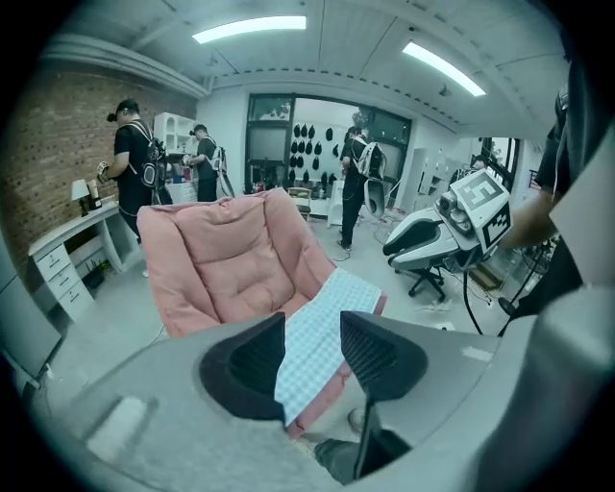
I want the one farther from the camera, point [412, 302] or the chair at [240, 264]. Point [412, 302].
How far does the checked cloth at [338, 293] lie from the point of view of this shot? 1.7 ft.
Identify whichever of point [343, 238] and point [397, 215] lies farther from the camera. Point [397, 215].
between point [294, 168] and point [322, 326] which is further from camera Point [294, 168].
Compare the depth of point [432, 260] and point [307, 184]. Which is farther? Point [307, 184].
